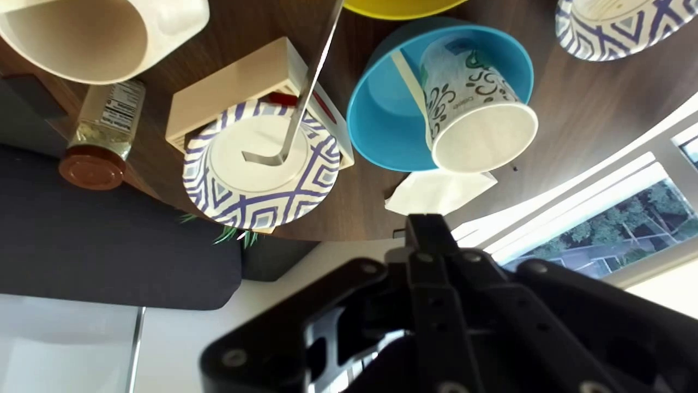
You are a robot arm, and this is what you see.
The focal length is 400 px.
### Locate the paper cup and estimate the distance from the camera (centimetres).
(469, 99), 31.6cm

### Where in the image can you see the blue bowl?
(381, 125)

### How far into the scene is the spot at pixel (226, 236), counting from the camera?
149.1cm

